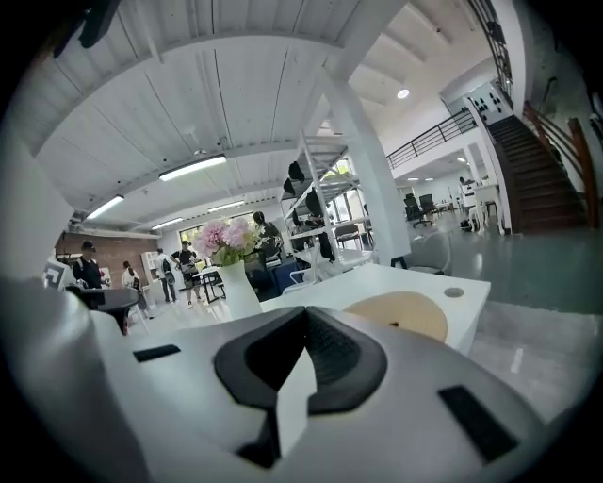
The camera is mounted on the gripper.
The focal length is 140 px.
How far away does pixel (221, 245) sit from the point where this was shot? Tell me briefly.
Its depth is about 0.27 meters.
Tell me if pixel (295, 130) is nearer to the camera than 1 meter. Return a boolean.
false
For this photo, is pixel (279, 122) or pixel (221, 175) closer to the camera? Tell me briefly.
Pixel (279, 122), by the look of it.
If I'm looking through this camera, how far away is pixel (208, 196)? Tell me briefly.
It's 3.68 meters away.
From the camera, how far is pixel (349, 268)? Tell me briefly.
It's about 1.32 meters away.
